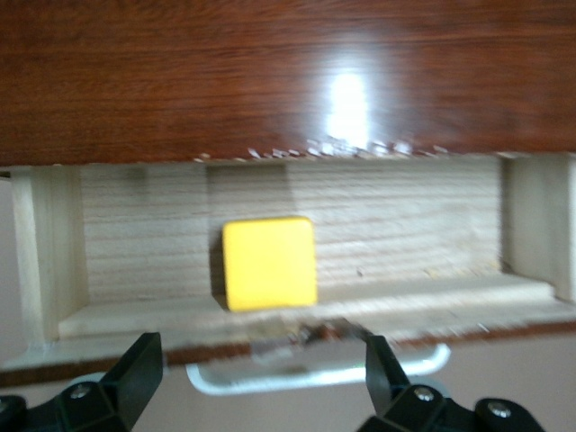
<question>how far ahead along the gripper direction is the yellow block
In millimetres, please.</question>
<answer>around 40 mm</answer>
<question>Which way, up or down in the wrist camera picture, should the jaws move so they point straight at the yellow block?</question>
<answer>up</answer>
